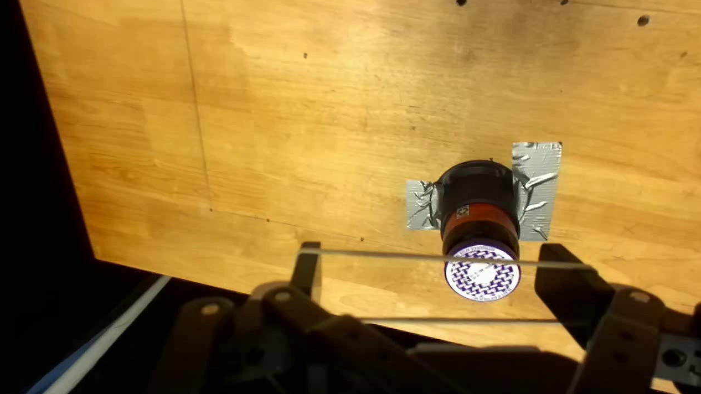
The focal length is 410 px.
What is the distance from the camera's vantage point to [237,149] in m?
0.524

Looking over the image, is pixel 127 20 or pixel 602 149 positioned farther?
pixel 127 20

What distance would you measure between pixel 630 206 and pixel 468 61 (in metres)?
0.237

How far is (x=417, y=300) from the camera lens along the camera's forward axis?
22.35 inches

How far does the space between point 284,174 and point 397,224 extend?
0.517 ft

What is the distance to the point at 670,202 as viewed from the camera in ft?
1.394

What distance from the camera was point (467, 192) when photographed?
16.56 inches

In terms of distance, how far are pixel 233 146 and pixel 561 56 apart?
383mm

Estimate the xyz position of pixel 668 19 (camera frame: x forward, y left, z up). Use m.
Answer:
(0.354, -0.277, 0.155)

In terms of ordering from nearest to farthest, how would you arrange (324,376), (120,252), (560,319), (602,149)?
1. (324,376)
2. (560,319)
3. (602,149)
4. (120,252)

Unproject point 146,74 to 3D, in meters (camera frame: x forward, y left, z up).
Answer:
(0.514, 0.256, 0.154)

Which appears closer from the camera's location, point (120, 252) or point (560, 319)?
point (560, 319)

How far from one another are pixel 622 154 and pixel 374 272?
1.061ft

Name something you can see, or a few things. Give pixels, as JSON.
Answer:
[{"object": "thin pale rubber band", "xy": [380, 255]}]

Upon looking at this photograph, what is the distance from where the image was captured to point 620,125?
1.318ft

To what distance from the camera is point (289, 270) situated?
23.53 inches

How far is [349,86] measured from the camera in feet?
1.474

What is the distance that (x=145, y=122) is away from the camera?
0.547 m
